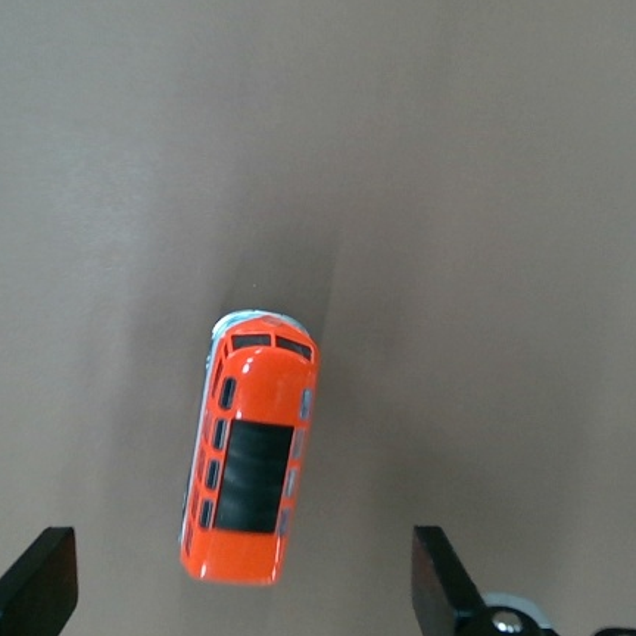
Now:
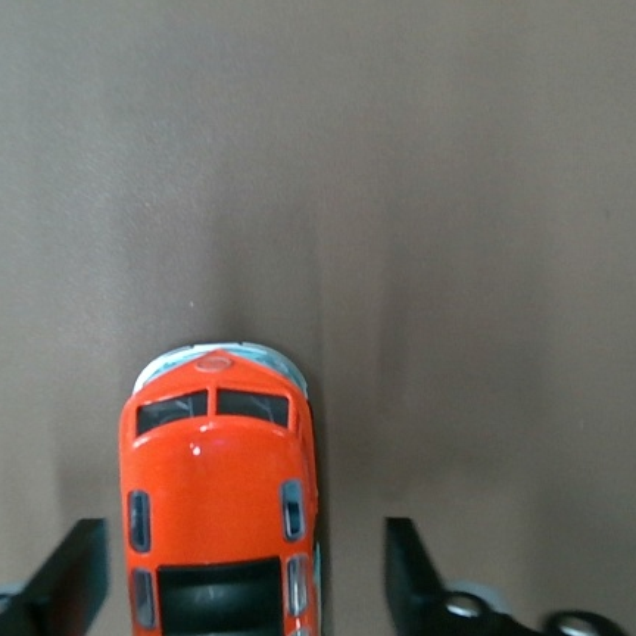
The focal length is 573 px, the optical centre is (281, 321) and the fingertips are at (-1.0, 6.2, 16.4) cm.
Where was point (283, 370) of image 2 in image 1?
[306, 334]
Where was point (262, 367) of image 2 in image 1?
[297, 329]
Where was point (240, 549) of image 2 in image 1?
[276, 418]
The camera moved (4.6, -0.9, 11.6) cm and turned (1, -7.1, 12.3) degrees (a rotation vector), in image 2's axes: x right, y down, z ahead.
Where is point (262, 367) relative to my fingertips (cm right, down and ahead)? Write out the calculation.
In image 1: (297, 329)
Lens distortion: small
Corrected for the turn = (297, 329) rotated by (-1, 7.1, -12.3) degrees = (371, 328)
Parallax in x = 371 - 262 = 109 px
Pixels from centre = 371 - 281 = 90 px
Depth = (focal length * move right - pixels from centre * move ahead) / parallax = (573 * 4.6 - 90 * 11.6) / 109 = (2635.8 - 1044) / 109 = 1591.8 / 109 = 14.6 cm
Right of the camera = (x - centre x) * depth / focal length = (262 - 281) * 14.6 / 573 = -0.5 cm
Down from the camera = (y - centre y) * depth / focal length = (367 - 321) * 14.6 / 573 = 1.2 cm
Offset = (right, down, depth) - fingertips = (-0.5, 1.2, 14.6) - (-1.0, 6.2, 16.4) = (0.5, -5.0, -1.8) cm
Between the fingers? no
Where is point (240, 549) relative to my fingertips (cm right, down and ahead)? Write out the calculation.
In image 1: (276, 418)
Lens distortion: small
Corrected for the turn = (276, 418) rotated by (-1, 7.1, -12.3) degrees = (369, 420)
Parallax in x = 369 - 240 = 129 px
Pixels from centre = 369 - 281 = 88 px
Depth = (focal length * move right - pixels from centre * move ahead) / parallax = (573 * 4.6 - 88 * 11.6) / 129 = (2635.8 - 1020.8) / 129 = 1615 / 129 = 12.5 cm
Right of the camera = (x - centre x) * depth / focal length = (240 - 281) * 12.5 / 573 = -0.9 cm
Down from the camera = (y - centre y) * depth / focal length = (549 - 321) * 12.5 / 573 = 5.0 cm
Offset = (right, down, depth) - fingertips = (-0.9, 5.0, 12.5) - (-1.0, 6.2, 16.4) = (0.1, -1.2, -3.9) cm
Between the fingers? maybe
